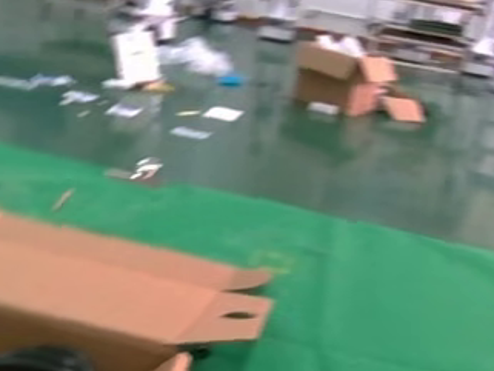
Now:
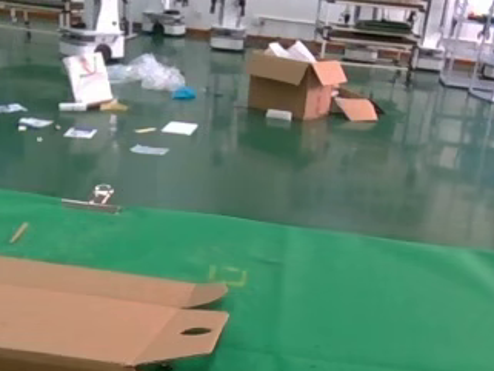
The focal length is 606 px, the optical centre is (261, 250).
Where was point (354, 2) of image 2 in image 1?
[408, 0]
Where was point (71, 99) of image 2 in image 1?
[118, 76]
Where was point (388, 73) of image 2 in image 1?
[436, 75]
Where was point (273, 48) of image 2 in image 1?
[322, 41]
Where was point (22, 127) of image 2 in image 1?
[65, 100]
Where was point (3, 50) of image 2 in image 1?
[54, 23]
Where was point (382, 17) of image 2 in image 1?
[435, 18]
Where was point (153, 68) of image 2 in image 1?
[200, 52]
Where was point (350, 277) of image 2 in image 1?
[397, 275]
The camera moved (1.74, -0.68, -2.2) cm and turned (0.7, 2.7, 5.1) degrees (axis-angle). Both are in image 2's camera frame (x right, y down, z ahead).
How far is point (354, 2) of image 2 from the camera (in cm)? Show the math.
In image 1: (408, 0)
Lens distortion: small
Corrected for the turn = (408, 0) rotated by (-0.7, -2.7, -5.1) degrees = (355, 0)
Parallax in y = 0 − 2 = -2 px, too small to triangulate
Estimated depth ≈ 530.8 cm
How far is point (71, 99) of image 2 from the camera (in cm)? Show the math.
In image 1: (118, 76)
Lens distortion: small
Corrected for the turn = (118, 76) rotated by (-0.7, -2.7, -5.1) degrees = (73, 97)
Parallax in x = 73 − 71 = 2 px, too small to triangulate
Estimated depth ≈ 387.0 cm
